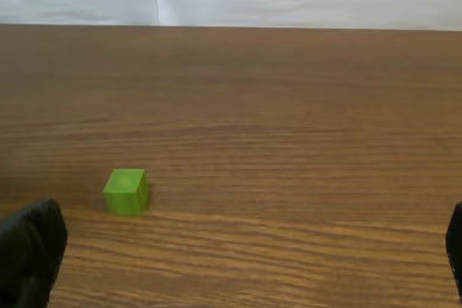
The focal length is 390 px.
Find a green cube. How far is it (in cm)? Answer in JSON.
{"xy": [126, 191], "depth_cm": 30.5}
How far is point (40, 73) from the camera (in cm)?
52.7
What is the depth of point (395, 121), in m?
0.41
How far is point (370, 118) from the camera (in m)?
0.42
